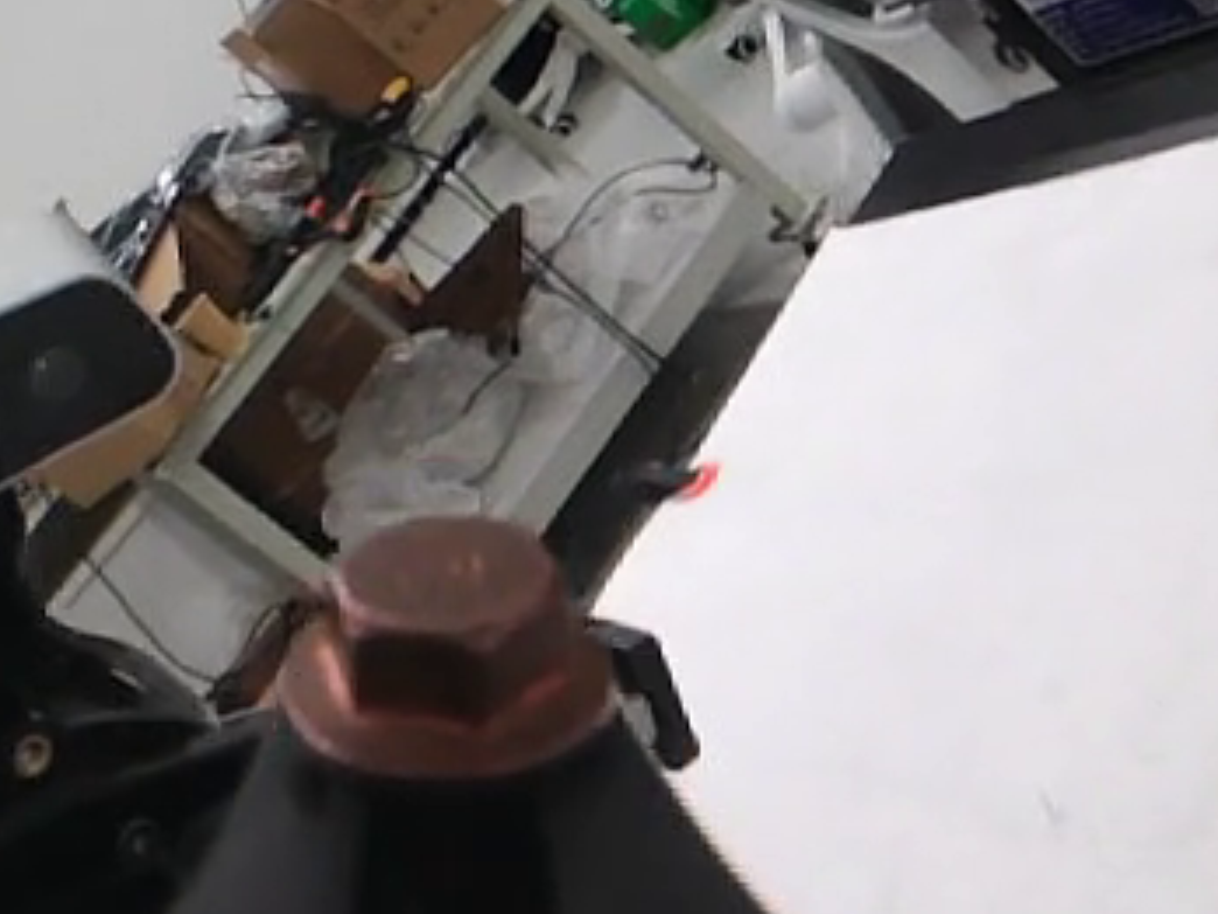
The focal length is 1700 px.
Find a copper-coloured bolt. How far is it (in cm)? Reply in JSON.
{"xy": [453, 663], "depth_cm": 9.7}
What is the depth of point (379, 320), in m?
2.45
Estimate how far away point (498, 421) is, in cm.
217.8
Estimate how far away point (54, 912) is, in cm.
21.1
